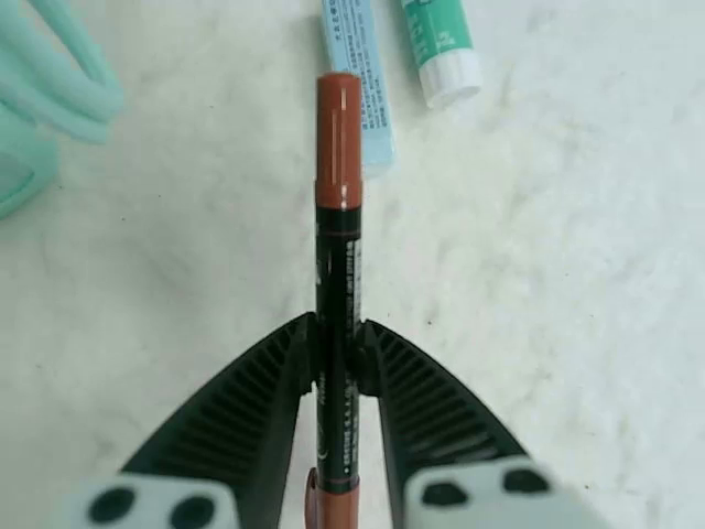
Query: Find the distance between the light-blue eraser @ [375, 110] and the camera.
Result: ~0.182m
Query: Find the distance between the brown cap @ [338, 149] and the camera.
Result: ~0.119m
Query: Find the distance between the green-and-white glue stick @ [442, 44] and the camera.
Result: ~0.188m
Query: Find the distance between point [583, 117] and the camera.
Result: ~0.208m
